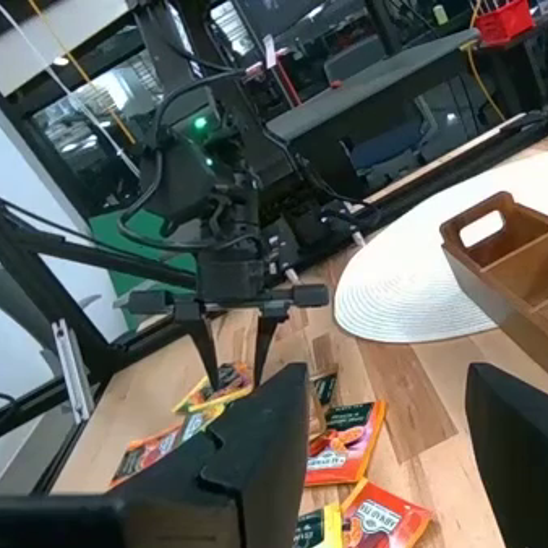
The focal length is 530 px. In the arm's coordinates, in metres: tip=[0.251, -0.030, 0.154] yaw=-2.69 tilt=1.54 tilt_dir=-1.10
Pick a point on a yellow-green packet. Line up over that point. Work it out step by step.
Yellow-green packet: pixel (316, 524)
Where the gripper would land: below the image
Offset right in the image ≈ -0.118 m
Offset up in the image ≈ 0.149 m
Image right, in the arm's axes = (cos(yaw), sin(yaw)) = (cos(-2.69), sin(-2.69)) = (-0.900, -0.436)
Image up, in the arm's axes = (-sin(yaw), cos(yaw)) = (0.436, -0.900)
Move = offset right · image right + offset up · image up = -0.118 · (-0.900, -0.436) + 0.149 · (0.436, -0.900) = (0.171, -0.083) m
Goal = tip + move = (0.251, -0.030) + (0.171, -0.083) = (0.422, -0.113) m
Length of the move = √(0.171² + (-0.083)²) = 0.190 m
Lined up before the move (within 0.02 m)? 0.190 ≥ 0.02, so no
